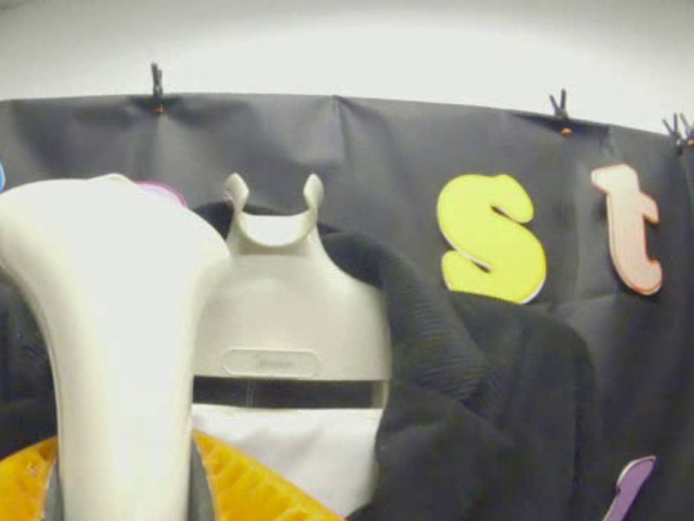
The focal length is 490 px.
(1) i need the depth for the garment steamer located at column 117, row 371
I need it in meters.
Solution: 0.12 m from the camera.
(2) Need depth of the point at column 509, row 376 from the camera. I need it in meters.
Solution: Around 0.24 m.
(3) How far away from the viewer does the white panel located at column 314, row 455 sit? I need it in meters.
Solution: Close to 0.21 m.
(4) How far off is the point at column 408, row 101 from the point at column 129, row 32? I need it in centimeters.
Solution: 102 cm or so.
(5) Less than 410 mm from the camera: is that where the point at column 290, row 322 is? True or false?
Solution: true
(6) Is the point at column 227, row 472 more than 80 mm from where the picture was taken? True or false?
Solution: true
